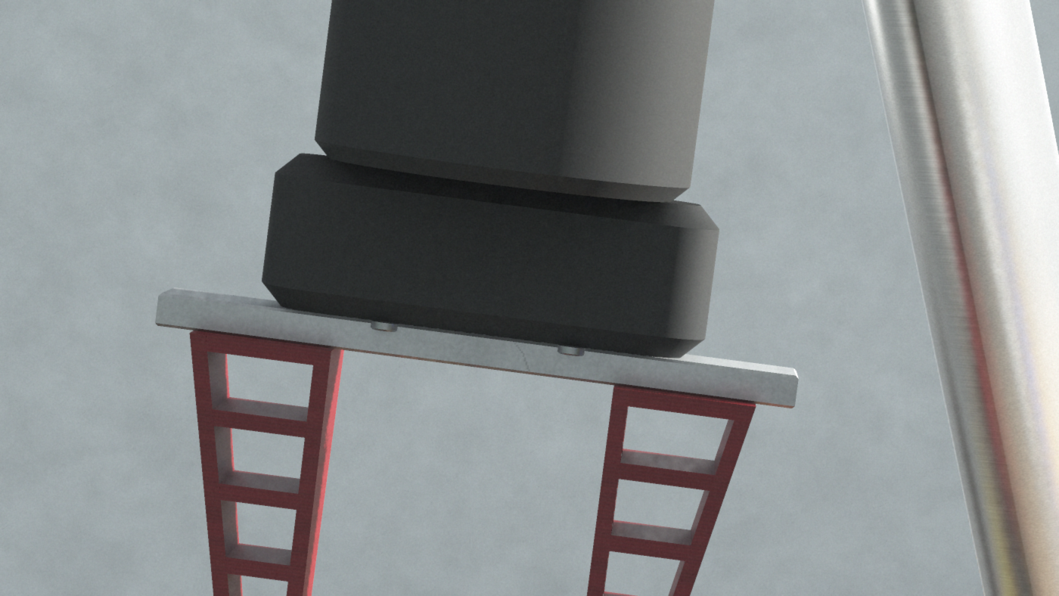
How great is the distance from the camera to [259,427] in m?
0.760

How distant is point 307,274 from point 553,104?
2.30 inches

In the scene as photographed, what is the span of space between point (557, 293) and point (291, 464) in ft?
9.483

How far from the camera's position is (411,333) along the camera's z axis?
0.762 meters

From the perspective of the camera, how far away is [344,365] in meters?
3.597

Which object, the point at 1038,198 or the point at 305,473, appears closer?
the point at 305,473

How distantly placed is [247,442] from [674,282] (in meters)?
2.892

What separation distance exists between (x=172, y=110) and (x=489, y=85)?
2812 mm

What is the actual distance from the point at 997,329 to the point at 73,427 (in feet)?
8.364

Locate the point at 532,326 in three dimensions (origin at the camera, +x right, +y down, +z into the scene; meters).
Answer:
(0.000, 0.005, 0.759)

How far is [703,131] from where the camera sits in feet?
11.424

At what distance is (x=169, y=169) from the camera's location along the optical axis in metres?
3.549

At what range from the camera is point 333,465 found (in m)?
3.633

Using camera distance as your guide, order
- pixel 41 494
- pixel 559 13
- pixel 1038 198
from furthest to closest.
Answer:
pixel 41 494
pixel 1038 198
pixel 559 13

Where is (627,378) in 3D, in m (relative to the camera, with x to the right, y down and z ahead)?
(0.018, 0.015, 0.761)

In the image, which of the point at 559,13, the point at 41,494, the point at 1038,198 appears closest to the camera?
the point at 559,13

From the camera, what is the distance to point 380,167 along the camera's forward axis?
74.6cm

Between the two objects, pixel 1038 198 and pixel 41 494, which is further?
pixel 41 494

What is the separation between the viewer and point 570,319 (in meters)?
0.758

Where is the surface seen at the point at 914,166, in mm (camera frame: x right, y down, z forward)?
(104, -36, 1143)

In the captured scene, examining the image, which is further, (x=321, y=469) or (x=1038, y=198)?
(x=1038, y=198)

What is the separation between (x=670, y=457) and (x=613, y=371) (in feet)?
0.090

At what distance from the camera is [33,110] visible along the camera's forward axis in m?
3.543
